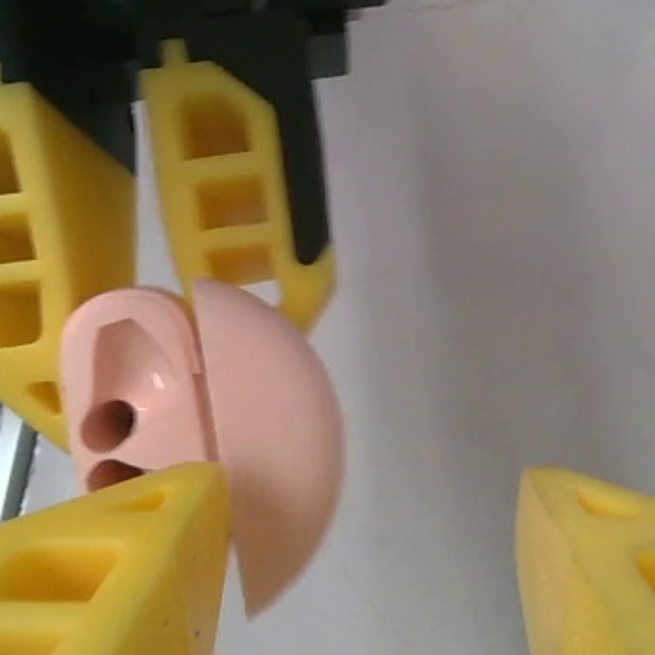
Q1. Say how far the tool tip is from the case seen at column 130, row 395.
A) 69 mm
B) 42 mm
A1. B

